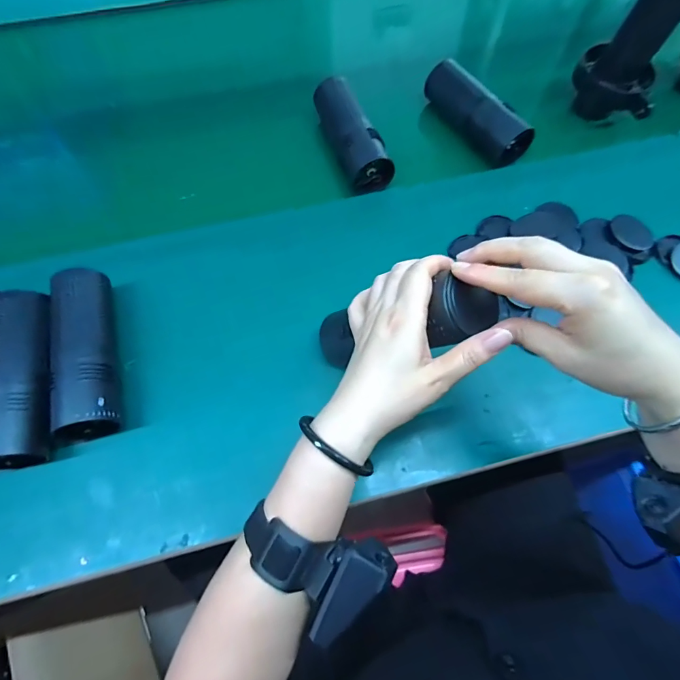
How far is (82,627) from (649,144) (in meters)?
1.25

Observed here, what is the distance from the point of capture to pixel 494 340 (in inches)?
9.95

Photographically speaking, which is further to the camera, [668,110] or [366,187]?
[668,110]

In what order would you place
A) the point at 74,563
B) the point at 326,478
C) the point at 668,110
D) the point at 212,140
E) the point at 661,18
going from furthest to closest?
the point at 212,140
the point at 668,110
the point at 661,18
the point at 74,563
the point at 326,478

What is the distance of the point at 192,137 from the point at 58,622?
5.546ft

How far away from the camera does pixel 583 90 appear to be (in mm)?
553

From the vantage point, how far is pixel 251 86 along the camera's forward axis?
1.64 metres

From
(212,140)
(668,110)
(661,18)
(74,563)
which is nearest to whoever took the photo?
(74,563)

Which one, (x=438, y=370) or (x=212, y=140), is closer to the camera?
(x=438, y=370)

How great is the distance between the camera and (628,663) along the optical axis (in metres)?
0.19

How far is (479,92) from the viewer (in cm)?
53.3

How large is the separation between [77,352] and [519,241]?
1.258 feet

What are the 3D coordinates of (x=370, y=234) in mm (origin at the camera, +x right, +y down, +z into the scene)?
(42, -142, 545)

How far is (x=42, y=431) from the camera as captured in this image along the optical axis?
36.8cm

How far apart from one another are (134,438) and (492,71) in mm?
2105

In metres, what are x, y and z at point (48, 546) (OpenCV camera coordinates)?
(-0.257, 0.182, 0.358)

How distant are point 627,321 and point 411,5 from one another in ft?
7.31

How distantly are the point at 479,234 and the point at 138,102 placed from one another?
1.65 meters

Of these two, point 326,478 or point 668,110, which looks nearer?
point 326,478

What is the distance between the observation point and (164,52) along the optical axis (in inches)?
57.08

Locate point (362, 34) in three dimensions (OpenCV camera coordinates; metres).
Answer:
(0.098, -1.361, 1.809)

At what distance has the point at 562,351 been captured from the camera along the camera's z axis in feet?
0.81

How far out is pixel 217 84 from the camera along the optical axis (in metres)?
1.56
